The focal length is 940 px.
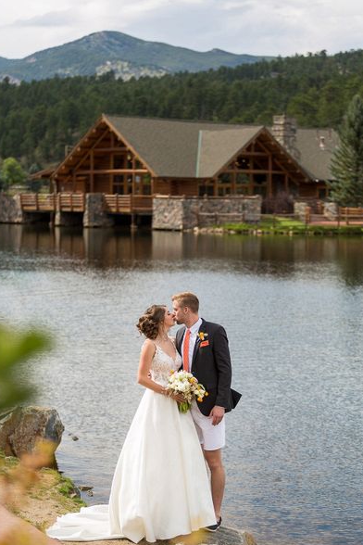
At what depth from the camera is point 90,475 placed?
10.2 meters

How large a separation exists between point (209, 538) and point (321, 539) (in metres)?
1.41

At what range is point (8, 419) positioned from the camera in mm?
9939

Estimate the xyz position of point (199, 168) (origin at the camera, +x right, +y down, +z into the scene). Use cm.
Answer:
(105, -605, 5473)

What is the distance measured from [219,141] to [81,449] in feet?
153

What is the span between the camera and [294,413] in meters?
12.9

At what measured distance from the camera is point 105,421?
41.0 feet

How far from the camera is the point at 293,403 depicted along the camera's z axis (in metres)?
13.5

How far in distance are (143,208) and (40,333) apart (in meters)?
52.7

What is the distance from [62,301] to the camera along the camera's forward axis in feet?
77.5

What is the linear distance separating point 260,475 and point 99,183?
1991 inches

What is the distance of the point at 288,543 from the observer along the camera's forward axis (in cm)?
843

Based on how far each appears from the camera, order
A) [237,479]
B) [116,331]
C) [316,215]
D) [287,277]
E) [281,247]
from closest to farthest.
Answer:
[237,479] → [116,331] → [287,277] → [281,247] → [316,215]

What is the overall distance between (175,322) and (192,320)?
0.49 ft

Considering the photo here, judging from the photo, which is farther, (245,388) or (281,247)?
(281,247)

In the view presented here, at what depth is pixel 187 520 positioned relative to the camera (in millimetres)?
7659

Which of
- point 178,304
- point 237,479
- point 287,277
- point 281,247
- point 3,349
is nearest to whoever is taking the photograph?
point 3,349

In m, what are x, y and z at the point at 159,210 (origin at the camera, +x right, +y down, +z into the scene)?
(-1.23, -3.47, 53.13)

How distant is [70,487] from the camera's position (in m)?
9.55

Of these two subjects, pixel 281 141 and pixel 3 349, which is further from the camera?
pixel 281 141

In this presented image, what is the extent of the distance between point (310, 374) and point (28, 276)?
1521 centimetres

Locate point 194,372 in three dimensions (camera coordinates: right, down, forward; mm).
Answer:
(113, 836, 7888)

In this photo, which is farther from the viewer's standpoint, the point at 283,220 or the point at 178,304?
the point at 283,220
